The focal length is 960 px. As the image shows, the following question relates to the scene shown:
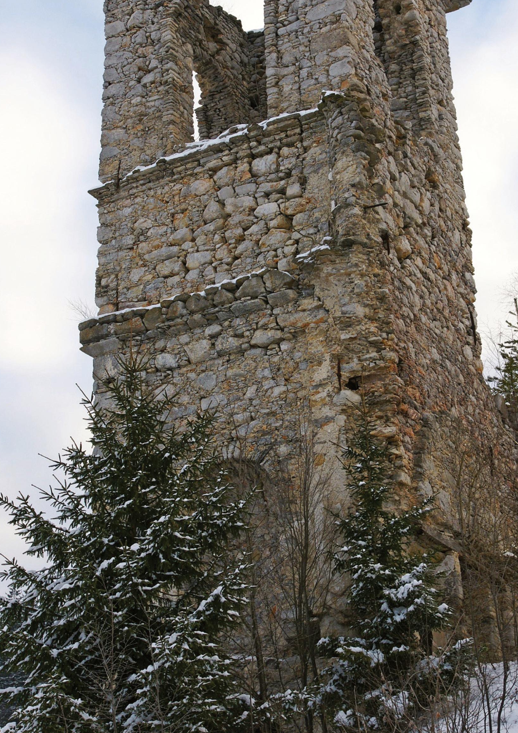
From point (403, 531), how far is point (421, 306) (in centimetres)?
315

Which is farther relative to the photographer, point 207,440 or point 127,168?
point 127,168

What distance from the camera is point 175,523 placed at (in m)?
6.15

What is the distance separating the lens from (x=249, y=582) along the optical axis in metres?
7.04

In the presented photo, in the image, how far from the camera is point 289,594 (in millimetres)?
7249

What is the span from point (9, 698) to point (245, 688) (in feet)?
5.05

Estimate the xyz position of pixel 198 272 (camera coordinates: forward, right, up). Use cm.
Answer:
(941, -59, 92)

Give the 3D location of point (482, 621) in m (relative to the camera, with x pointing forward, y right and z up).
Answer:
(8.53, 2.00, -2.29)

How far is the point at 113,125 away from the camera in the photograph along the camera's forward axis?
1070 cm

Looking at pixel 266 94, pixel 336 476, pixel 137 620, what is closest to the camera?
pixel 137 620

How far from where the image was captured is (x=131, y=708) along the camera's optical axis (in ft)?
18.1

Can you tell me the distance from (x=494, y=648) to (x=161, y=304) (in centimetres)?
442

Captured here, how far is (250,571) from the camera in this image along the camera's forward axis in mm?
6723

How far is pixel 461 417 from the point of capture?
9469 mm

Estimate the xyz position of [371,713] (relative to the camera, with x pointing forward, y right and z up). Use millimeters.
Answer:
(6108, 718, -2218)

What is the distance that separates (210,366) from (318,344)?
44.6 inches

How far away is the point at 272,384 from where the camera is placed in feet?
27.8

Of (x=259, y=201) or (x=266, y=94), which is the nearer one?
(x=259, y=201)

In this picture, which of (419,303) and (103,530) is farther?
(419,303)

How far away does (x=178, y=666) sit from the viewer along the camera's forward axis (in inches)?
218

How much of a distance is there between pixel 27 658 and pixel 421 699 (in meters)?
2.50

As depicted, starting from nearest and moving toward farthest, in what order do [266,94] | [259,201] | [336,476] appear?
[336,476], [259,201], [266,94]

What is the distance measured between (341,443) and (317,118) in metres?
3.33
